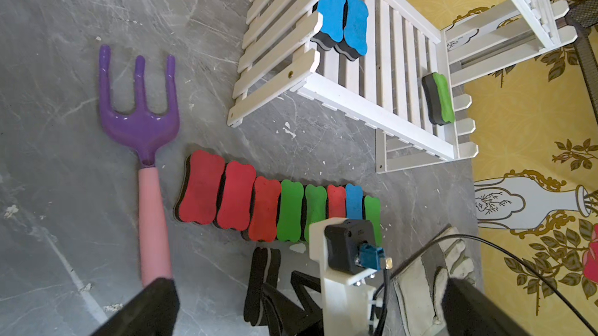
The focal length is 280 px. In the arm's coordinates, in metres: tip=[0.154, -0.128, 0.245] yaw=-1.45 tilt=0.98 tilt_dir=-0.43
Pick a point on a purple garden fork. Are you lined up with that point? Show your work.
Purple garden fork: pixel (137, 117)
Where the gripper would land if lowered vertically: (157, 255)
Gap right in the image ≈ -0.034 m
Gap up in the image ≈ 0.125 m
Image right, in the arm's axes = (cos(yaw), sin(yaw)) = (cos(-1.45), sin(-1.45)) = (0.121, -0.993)
Image up, in the arm's axes = (-sin(yaw), cos(yaw)) = (0.993, 0.121)
Move = gap right × image right + gap up × image up = -0.034 × (0.121, -0.993) + 0.125 × (0.993, 0.121) = (0.120, 0.049) m
New position = tip + move = (0.154, -0.128) + (0.120, 0.049) = (0.274, -0.079) m
Distance to move = √(0.120² + 0.049²) = 0.130 m
Lined up (within 0.02 m)? 0.130 ≥ 0.02, so no
